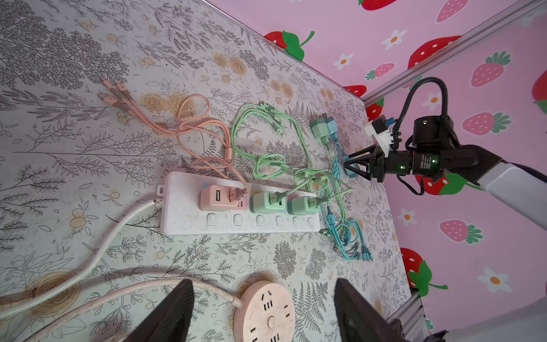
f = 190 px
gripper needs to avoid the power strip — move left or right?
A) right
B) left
A) right
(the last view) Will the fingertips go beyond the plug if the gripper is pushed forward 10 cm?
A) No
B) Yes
A) No
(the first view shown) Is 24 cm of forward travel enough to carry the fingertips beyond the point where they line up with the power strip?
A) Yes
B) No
A) Yes
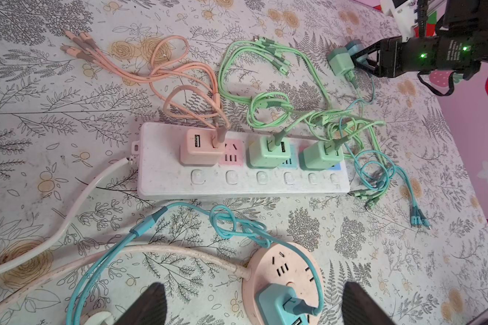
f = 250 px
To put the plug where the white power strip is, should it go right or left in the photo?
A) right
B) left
B) left
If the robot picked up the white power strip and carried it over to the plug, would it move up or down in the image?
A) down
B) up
A) down
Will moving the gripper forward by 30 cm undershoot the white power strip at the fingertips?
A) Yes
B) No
B) No
